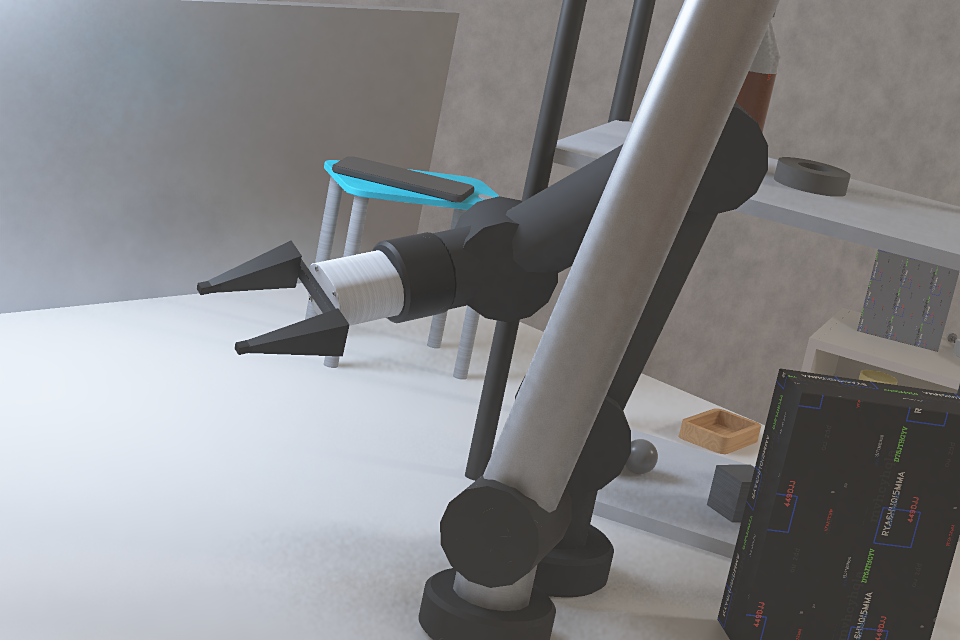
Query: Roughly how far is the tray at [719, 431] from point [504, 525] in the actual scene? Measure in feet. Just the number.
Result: 2.4
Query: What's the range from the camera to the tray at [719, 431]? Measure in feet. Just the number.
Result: 7.4
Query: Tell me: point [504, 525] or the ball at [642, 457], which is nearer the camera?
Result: point [504, 525]
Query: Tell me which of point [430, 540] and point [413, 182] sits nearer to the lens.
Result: point [430, 540]
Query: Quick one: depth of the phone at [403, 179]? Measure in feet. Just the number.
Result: 7.2
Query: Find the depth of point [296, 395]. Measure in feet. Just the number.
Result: 6.9
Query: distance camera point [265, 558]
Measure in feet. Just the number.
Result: 5.5
